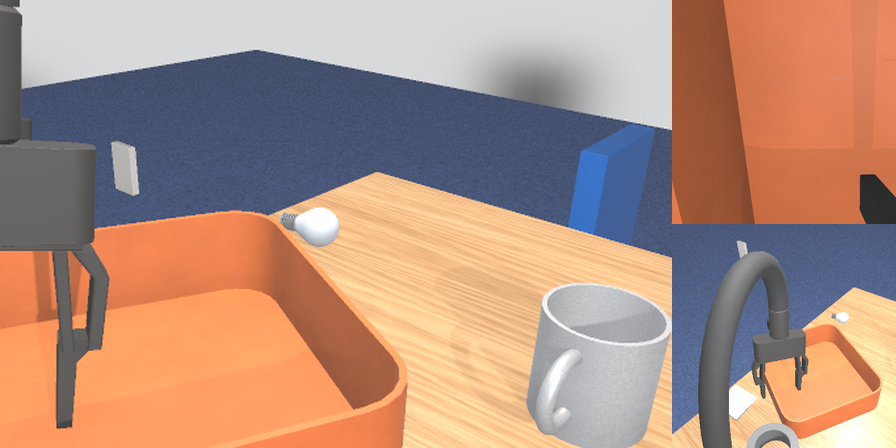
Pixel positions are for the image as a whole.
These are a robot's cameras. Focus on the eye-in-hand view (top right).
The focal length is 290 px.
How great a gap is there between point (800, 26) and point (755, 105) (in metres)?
0.049

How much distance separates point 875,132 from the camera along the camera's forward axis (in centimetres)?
15.1

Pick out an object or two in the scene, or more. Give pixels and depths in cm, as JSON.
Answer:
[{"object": "bin", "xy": [817, 106], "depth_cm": 15.2}]

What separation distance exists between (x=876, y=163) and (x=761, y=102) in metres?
0.072

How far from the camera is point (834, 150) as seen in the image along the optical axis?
159 mm

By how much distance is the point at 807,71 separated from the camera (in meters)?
0.147

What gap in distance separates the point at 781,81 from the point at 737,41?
3.0 cm

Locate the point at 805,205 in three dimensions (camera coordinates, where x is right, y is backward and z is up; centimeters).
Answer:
(1.3, -17.4, -5.7)

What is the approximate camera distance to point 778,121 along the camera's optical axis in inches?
6.26

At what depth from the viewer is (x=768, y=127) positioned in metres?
0.161

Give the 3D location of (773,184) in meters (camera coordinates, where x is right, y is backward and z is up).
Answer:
(-0.006, -0.173, -0.044)

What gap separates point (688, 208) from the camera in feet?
0.351

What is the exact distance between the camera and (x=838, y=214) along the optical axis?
0.566 ft

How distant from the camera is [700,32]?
118 mm
